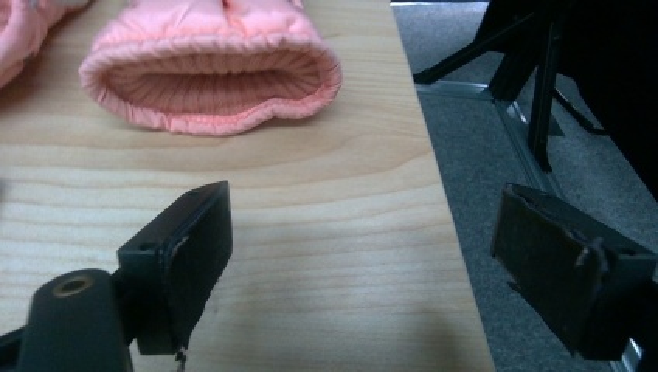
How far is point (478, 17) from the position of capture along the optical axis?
5.526 ft

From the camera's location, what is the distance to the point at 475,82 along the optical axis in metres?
1.315

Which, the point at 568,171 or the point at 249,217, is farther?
the point at 568,171

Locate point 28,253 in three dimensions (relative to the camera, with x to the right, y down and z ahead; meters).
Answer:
(-0.102, 0.023, 0.114)

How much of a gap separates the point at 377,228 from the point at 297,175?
41mm

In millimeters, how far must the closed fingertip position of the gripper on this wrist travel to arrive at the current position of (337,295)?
32

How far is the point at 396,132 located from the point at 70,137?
0.491 feet

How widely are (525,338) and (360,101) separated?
2.517 ft

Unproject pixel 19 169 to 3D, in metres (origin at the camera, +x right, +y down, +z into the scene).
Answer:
(-0.124, -0.006, 0.134)

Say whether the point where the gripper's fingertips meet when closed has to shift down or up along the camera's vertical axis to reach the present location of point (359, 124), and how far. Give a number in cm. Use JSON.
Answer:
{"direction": "up", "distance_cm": 3.7}

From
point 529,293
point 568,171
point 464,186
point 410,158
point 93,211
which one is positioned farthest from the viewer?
point 568,171

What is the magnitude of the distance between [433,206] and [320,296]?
0.063m

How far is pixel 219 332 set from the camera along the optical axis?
105mm

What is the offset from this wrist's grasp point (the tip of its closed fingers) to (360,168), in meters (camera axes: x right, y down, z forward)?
(0.006, -0.014, 0.041)

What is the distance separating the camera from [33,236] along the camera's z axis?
118mm

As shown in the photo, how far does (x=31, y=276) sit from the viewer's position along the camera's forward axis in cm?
11.0

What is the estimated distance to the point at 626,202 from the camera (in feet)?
3.313

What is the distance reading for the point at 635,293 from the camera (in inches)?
2.43

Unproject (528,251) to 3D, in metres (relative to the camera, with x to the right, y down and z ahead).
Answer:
(0.048, 0.016, 0.080)

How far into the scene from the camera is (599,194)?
101.9 centimetres

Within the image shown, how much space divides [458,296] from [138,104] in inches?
5.85

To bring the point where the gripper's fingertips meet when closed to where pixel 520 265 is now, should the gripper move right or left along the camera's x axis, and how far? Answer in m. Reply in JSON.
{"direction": "right", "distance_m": 0.039}

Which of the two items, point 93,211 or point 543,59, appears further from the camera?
point 543,59

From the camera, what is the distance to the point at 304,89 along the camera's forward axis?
152 mm

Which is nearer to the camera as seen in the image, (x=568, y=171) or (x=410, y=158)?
(x=410, y=158)

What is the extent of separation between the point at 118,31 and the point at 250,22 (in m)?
0.049

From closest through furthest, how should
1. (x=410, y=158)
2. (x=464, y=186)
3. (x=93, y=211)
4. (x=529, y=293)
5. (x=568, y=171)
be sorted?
(x=529, y=293) → (x=93, y=211) → (x=410, y=158) → (x=464, y=186) → (x=568, y=171)
